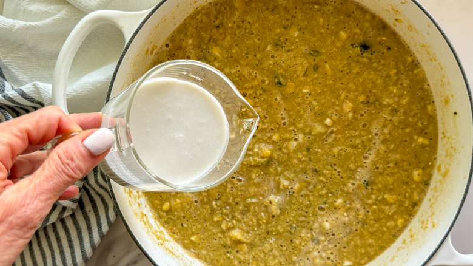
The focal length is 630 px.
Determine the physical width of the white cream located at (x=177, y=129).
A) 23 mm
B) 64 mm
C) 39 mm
B)
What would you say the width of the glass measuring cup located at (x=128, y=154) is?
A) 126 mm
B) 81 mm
B)
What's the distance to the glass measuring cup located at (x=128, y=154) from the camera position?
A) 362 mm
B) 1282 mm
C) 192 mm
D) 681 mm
A)
